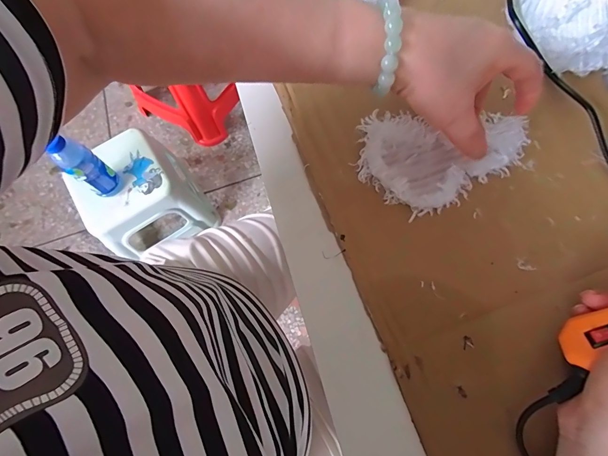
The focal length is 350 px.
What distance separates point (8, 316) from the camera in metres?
0.135

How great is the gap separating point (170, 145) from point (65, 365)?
1245 mm

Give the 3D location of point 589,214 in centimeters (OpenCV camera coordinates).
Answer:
(22.0, -1.0, 26.7)

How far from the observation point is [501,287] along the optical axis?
0.841 ft

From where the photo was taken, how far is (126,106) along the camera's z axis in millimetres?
1330

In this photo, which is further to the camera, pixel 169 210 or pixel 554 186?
pixel 169 210

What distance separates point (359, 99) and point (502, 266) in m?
0.178

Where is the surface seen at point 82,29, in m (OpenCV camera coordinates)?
(-0.109, -0.098, 0.171)

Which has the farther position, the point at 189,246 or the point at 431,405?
the point at 189,246

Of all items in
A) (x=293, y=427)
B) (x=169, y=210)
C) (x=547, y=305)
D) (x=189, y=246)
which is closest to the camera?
(x=547, y=305)

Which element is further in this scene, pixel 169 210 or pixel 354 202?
pixel 169 210

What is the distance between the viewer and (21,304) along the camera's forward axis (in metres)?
0.140

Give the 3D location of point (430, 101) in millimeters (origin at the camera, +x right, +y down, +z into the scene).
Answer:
(80, -80, 221)

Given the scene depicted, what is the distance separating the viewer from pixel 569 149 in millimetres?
285

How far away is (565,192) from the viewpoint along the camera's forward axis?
10.79 inches

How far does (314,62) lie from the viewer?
202mm

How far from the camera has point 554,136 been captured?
28.8cm

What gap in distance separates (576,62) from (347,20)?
9.17 inches

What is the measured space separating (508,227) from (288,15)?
218mm

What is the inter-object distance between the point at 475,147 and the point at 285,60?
0.493 ft

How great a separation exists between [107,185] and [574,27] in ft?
2.968

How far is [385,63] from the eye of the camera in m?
0.203

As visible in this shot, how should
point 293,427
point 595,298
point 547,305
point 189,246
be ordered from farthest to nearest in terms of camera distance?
point 189,246 → point 293,427 → point 547,305 → point 595,298
